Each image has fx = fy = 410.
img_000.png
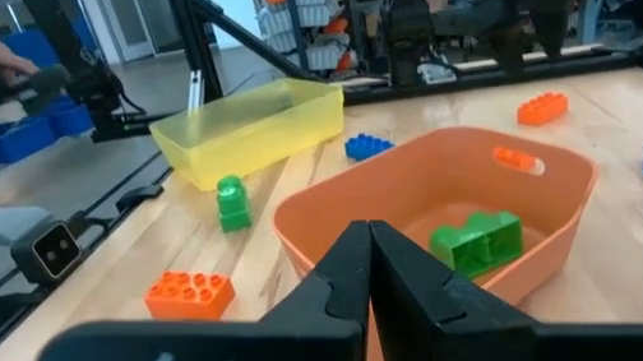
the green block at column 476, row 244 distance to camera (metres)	0.30
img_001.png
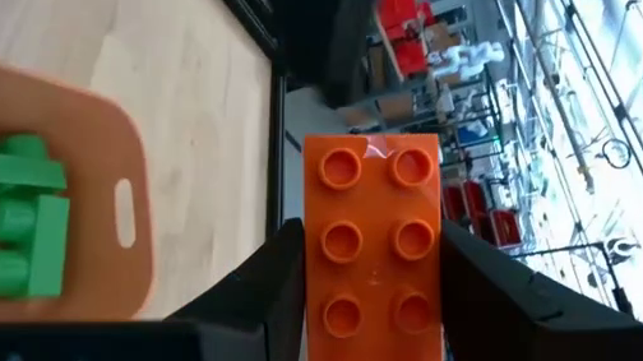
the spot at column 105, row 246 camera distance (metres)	0.28
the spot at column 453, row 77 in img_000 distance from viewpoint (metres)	0.70
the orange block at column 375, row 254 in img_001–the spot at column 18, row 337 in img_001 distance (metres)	0.07
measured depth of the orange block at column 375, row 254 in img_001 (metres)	0.09
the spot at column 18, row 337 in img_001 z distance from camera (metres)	0.04
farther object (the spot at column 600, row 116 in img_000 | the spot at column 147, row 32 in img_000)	spot at column 147, row 32 in img_000
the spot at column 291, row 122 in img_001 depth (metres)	2.88
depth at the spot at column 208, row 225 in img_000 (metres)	0.46
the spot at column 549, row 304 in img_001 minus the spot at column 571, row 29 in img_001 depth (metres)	-4.26
